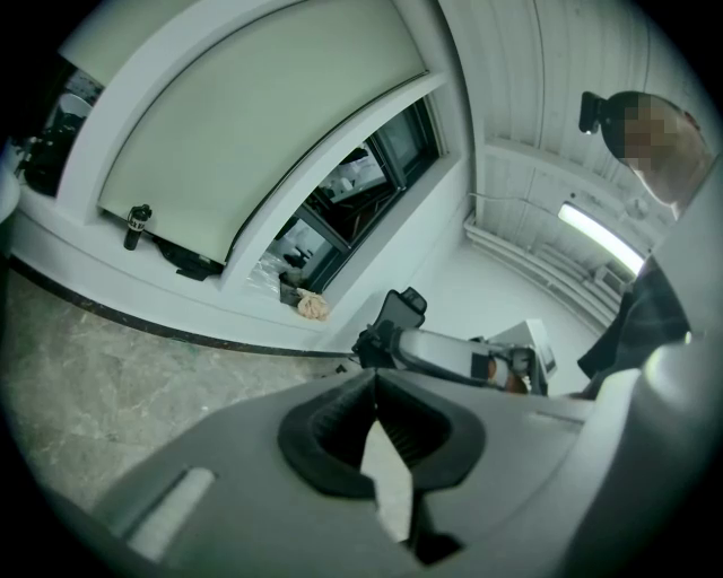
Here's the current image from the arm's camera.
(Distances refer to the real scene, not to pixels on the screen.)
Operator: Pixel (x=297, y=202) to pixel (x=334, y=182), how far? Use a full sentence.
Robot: The real-world distance between pixel (x=297, y=202) and pixel (x=334, y=182) is approximately 335.2 cm.
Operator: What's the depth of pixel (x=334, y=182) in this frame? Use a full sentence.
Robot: The camera is separated from pixel (x=334, y=182) by 342.2 cm.
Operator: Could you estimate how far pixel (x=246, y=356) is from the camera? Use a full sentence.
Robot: Pixel (x=246, y=356) sits 96.7 cm from the camera.
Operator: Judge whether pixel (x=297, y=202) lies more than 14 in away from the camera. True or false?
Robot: True.
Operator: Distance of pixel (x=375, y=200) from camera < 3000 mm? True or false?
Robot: True.
